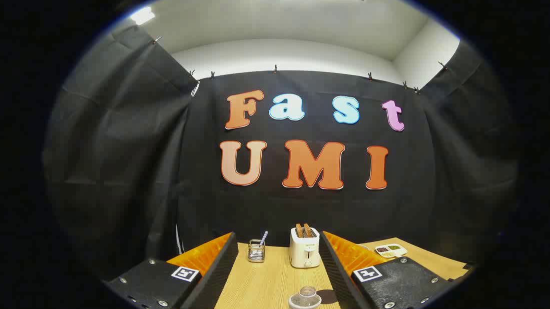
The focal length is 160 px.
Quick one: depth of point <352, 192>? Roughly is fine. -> 0.81 meters
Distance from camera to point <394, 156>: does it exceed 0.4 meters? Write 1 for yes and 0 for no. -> 1
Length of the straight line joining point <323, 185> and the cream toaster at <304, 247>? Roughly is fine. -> 0.43 meters
